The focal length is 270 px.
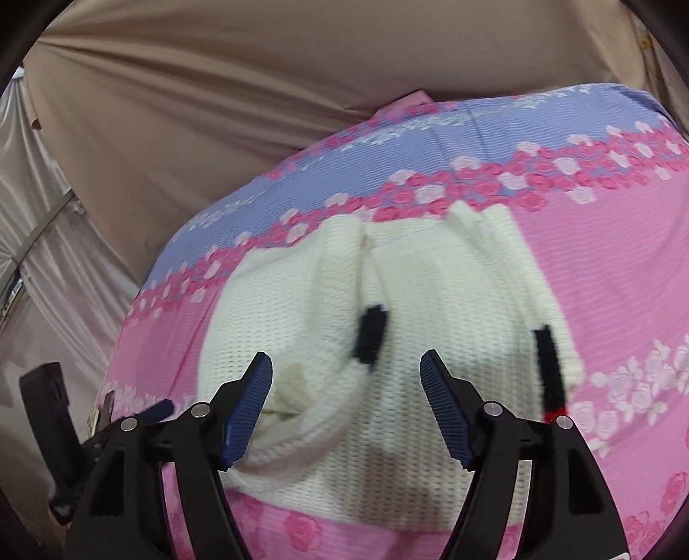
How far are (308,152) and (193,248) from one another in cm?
33.5

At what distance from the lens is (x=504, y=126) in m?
0.293

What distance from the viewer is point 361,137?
0.430 m

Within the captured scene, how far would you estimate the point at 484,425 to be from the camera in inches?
2.66

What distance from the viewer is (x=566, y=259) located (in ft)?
0.549

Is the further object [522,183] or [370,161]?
[370,161]

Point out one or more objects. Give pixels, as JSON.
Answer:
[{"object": "garment", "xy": [430, 310]}]

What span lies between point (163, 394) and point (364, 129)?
2.006 feet

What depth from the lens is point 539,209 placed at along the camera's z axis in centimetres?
20.6

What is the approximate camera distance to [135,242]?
2.089 ft

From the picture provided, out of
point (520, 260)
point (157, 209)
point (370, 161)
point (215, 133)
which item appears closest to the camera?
point (520, 260)

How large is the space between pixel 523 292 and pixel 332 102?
1.712ft

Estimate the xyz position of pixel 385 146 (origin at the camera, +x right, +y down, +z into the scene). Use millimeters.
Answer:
(68, -240, 391)

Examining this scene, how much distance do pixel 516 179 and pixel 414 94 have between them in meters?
0.336

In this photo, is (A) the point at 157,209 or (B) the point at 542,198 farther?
(A) the point at 157,209

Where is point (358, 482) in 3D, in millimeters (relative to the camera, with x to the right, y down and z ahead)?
(9, 120, 140)

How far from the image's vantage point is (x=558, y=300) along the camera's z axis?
0.156 meters

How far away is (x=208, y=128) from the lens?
19.20 inches
